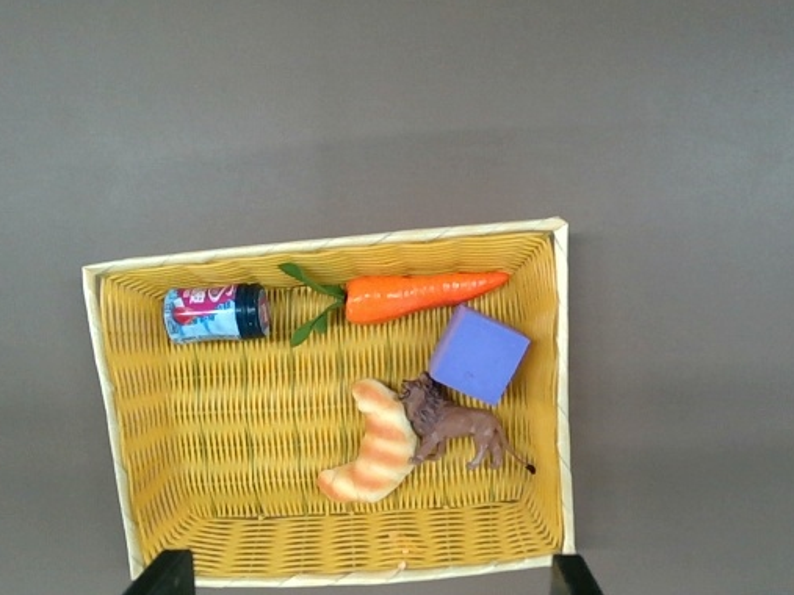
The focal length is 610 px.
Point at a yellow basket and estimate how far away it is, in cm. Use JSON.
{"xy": [224, 429], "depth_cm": 56.7}
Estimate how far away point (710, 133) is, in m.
0.52
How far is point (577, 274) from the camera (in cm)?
54.0
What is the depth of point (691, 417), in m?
0.55
